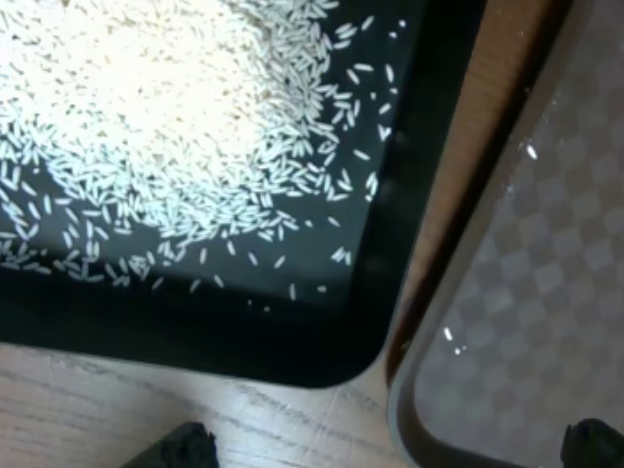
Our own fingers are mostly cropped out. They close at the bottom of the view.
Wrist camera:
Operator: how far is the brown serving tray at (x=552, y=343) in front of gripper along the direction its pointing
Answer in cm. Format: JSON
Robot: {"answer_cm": 15.1}
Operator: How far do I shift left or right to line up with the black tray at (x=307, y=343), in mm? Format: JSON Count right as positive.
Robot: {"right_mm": -31}
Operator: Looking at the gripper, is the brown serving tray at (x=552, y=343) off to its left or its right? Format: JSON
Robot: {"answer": "right"}
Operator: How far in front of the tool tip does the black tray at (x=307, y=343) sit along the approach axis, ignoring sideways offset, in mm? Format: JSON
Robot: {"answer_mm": 123}
